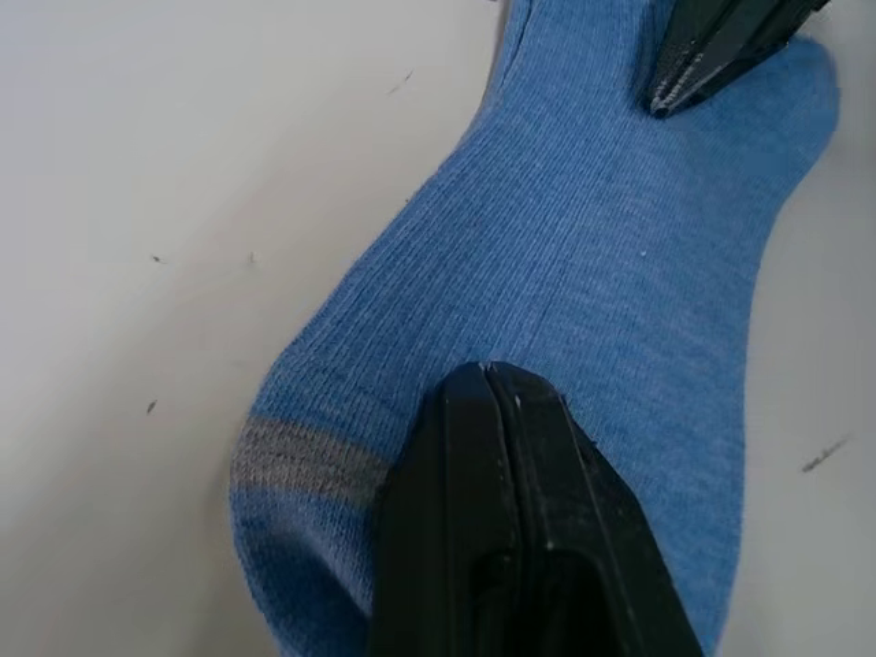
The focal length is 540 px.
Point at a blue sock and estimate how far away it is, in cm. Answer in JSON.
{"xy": [582, 245], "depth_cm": 11.0}
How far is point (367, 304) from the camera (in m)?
0.09
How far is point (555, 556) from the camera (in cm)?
5.6
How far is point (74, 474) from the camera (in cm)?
9.0
